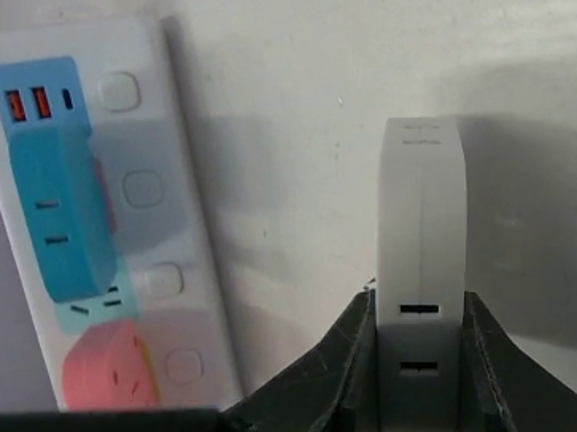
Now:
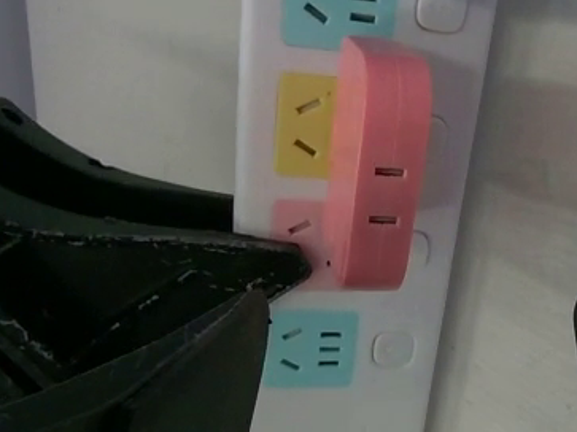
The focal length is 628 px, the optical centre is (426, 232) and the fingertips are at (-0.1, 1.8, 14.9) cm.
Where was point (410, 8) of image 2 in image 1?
[142, 288]
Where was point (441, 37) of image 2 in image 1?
[171, 298]
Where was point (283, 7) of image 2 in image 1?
[58, 319]
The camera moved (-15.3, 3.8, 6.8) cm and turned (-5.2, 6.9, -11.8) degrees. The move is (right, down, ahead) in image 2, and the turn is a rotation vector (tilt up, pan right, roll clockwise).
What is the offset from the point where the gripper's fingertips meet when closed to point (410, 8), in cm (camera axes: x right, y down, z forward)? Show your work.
In image 1: (142, 288)
Lens distortion: small
Corrected for the turn = (142, 288) rotated by (5.2, -6.9, 11.8) degrees = (46, 162)
Disparity in x = 46 - 410 = -364 px
Pixels from centre = 46 - 426 = -380 px
Depth = (focal length * move right - pixels from centre * move ahead) / disparity = (628 * (-15.3) - (-380) * 6.8) / (-364) = (-9608.4 - (-2584)) / (-364) = -7024.4 / (-364) = 19.3 cm
Right of the camera = (x - centre x) * depth / focal length = (410 - 426) * 19.3 / 628 = -0.5 cm
Down from the camera = (y - centre y) * depth / focal length = (8 - 232) * 19.3 / 628 = -6.9 cm
From the fingertips = (right, down, depth) - fingertips = (-0.5, -6.9, 19.3) - (-0.1, 1.8, 14.9) = (-0.4, -8.7, 4.4) cm
Is that point where the fingertips would close? no
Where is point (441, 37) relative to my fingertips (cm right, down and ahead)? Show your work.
In image 1: (171, 298)
Lens distortion: small
Corrected for the turn = (171, 298) rotated by (5.2, -6.9, 11.8) degrees = (76, 179)
Disparity in x = 76 - 441 = -365 px
Pixels from centre = 76 - 426 = -350 px
Depth = (focal length * move right - pixels from centre * move ahead) / disparity = (628 * (-15.3) - (-350) * 6.8) / (-365) = (-9608.4 - (-2380)) / (-365) = -7228.4 / (-365) = 19.8 cm
Right of the camera = (x - centre x) * depth / focal length = (441 - 426) * 19.8 / 628 = 0.5 cm
Down from the camera = (y - centre y) * depth / focal length = (37 - 232) * 19.8 / 628 = -6.1 cm
From the fingertips = (right, down, depth) - fingertips = (0.5, -6.1, 19.8) - (-0.1, 1.8, 14.9) = (0.6, -7.9, 4.9) cm
Is that point where the fingertips would close? no
